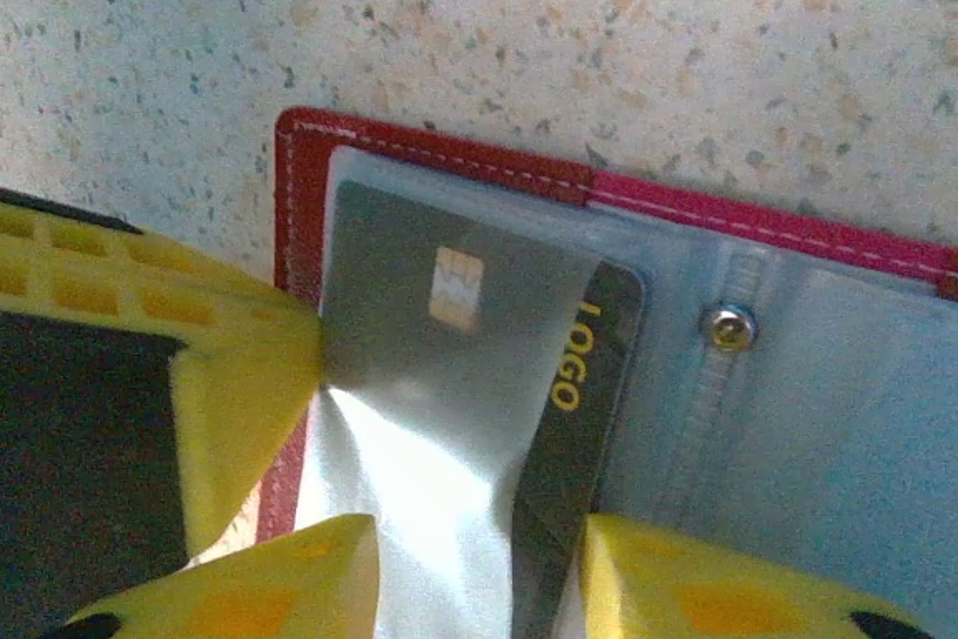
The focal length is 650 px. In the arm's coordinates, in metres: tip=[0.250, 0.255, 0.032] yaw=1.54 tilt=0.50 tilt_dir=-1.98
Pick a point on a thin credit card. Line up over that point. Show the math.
Thin credit card: pixel (559, 473)
Spot straight below the gripper: (517, 496)
Gap right in the image ≈ 0.007 m
Gap up in the image ≈ 0.006 m
Image right, in the arm's axes = (cos(yaw), sin(yaw)) = (cos(1.54), sin(1.54)) = (0.031, 1.000)
Image up, in the arm's axes = (-sin(yaw), cos(yaw)) = (-1.000, 0.031)
Move = gap right × image right + gap up × image up = 0.007 × (0.031, 1.000) + 0.006 × (-1.000, 0.031) = (-0.006, 0.007) m
Target = tip + move = (0.250, 0.255) + (-0.006, 0.007) = (0.244, 0.262) m
Length of the move = √((-0.006)² + 0.007²) = 0.009 m
Lined up already (within 0.02 m)? 0.009 < 0.02, so yes
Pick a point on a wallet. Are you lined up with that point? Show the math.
Wallet: pixel (792, 405)
Spot straight below the gripper: (517, 496)
Gap right in the image ≈ 0.037 m
Gap up in the image ≈ 0.022 m
Image right, in the arm's axes = (cos(yaw), sin(yaw)) = (cos(1.54), sin(1.54)) = (0.031, 1.000)
Image up, in the arm's axes = (-sin(yaw), cos(yaw)) = (-1.000, 0.031)
Move = gap right × image right + gap up × image up = 0.037 × (0.031, 1.000) + 0.022 × (-1.000, 0.031) = (-0.021, 0.038) m
Target = tip + move = (0.250, 0.255) + (-0.021, 0.038) = (0.229, 0.293) m
Length of the move = √((-0.021)² + 0.038²) = 0.043 m
Lined up (within 0.02 m)? 0.043 ≥ 0.02, so no
